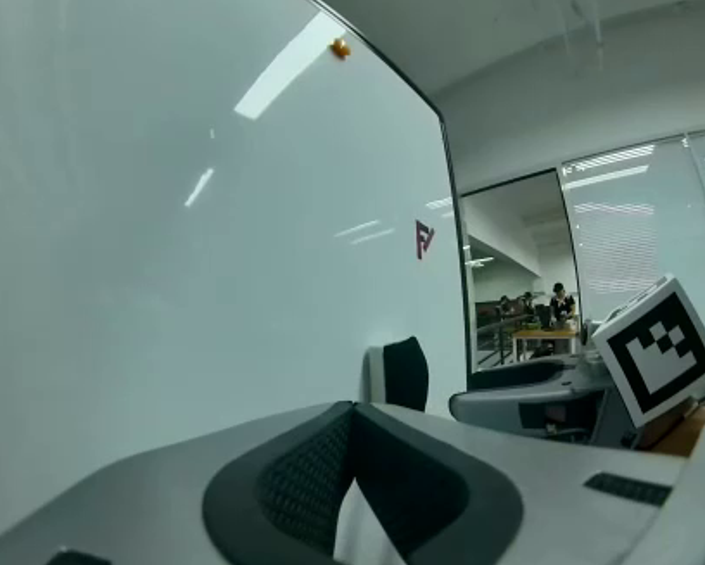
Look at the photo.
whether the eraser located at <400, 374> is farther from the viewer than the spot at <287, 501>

yes

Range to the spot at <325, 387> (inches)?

8.6 in or so.

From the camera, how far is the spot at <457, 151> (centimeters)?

I'd say 233.0 cm.

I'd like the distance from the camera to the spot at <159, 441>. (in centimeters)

Its depth is about 12.4 cm.

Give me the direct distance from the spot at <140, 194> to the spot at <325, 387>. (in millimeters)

Approximately 202 mm.

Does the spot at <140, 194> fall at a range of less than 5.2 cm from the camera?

no

